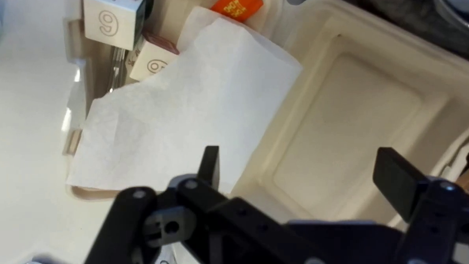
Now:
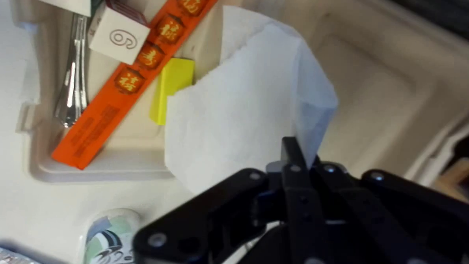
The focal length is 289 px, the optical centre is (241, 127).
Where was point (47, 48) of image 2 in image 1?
[92, 78]
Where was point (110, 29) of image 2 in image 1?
[148, 60]
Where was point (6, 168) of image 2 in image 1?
[47, 187]
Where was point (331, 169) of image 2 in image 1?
on the gripper
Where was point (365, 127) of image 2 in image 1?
[381, 138]
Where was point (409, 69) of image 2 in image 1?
[420, 84]
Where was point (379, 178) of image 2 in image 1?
on the gripper
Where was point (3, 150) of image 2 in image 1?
[45, 171]
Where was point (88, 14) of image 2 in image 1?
[131, 48]
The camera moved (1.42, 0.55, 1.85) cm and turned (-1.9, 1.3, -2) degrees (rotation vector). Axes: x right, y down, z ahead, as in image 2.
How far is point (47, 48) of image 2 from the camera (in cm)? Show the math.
Match in image 1: (92, 78)
Lens distortion: small
With the camera's turn undone = (92, 78) rotated by (1.9, -1.3, 2) degrees = (85, 62)
Disparity in x = 85 - 47 = 38 px
Pixels from centre = 85 - 241 = -156 px
Depth = (focal length × move right - pixels from centre × move ahead) / disparity = (289 × 1.42 - (-156) × 1.85) / 38 = (410.38 - (-288.6)) / 38 = 698.98 / 38 = 18.4 cm
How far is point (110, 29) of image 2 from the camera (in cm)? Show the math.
Match in image 1: (148, 60)
Lens distortion: small
With the camera's turn undone = (148, 60) rotated by (1.9, -1.3, 2) degrees = (142, 46)
Disparity in x = 142 - 110 = 32 px
Pixels from centre = 142 - 241 = -99 px
Depth = (focal length × move right - pixels from centre × move ahead) / disparity = (289 × 1.42 - (-99) × 1.85) / 32 = (410.38 - (-183.15)) / 32 = 593.53 / 32 = 18.5 cm
